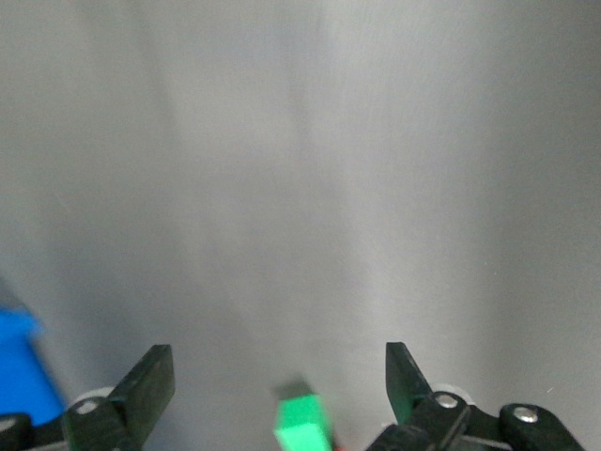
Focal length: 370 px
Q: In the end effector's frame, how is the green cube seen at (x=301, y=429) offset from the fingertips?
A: Right by 0.9 cm / down by 12.1 cm / forward by 13.4 cm
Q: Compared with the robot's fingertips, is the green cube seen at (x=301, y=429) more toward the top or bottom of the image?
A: Bottom
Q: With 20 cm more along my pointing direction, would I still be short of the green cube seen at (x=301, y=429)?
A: Nope
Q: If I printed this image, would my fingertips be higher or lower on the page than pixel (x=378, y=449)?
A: Higher
